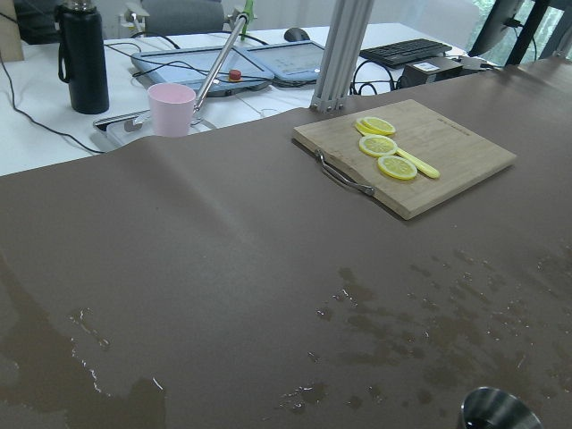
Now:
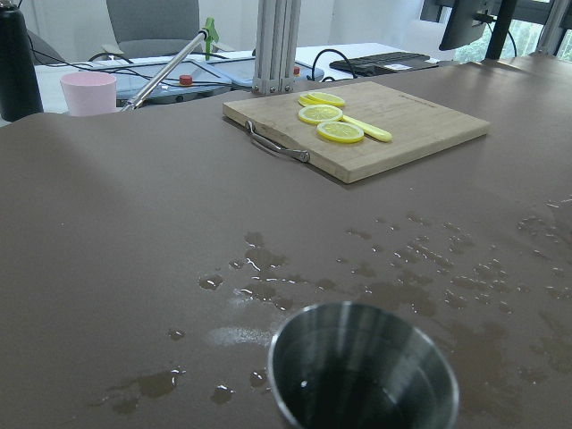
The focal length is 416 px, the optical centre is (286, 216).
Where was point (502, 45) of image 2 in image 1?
[525, 51]
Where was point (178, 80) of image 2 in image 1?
[227, 74]
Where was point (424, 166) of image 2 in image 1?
[463, 201]
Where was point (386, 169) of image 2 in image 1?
[434, 205]
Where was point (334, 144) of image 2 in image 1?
[393, 180]
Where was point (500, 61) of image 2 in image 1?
[519, 67]
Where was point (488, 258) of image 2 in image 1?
[516, 296]
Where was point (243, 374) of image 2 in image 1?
[364, 387]
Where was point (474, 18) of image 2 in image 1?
[503, 23]
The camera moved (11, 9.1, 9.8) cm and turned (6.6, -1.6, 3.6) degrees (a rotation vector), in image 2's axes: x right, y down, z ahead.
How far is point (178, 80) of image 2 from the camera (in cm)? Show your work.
Match in image 1: (227, 74)
Lens distortion: small
With the camera's turn undone = (227, 74) rotated by (-6.6, 1.6, -3.6) degrees = (233, 130)
Parallax in x = 233 - 178 = 55 px
Pixels from centre = 233 - 286 = -53 px
Depth = (focal length × move right - pixels from centre × move ahead) / parallax = (416 × 11 - (-53) × 9.8) / 55 = (4576 - (-519.4)) / 55 = 5095.4 / 55 = 92.6 cm
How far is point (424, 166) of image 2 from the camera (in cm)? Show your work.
Match in image 1: (463, 201)
Lens distortion: small
With the camera's turn undone = (463, 201) rotated by (-6.6, 1.6, -3.6) degrees = (477, 237)
Parallax in y = 237 - 166 = 71 px
Pixels from centre = 237 - 216 = 21 px
Depth = (focal length × move down - pixels from centre × move ahead) / parallax = (416 × 9.1 - 21 × 9.8) / 71 = (3785.6 - 205.8) / 71 = 3579.8 / 71 = 50.4 cm
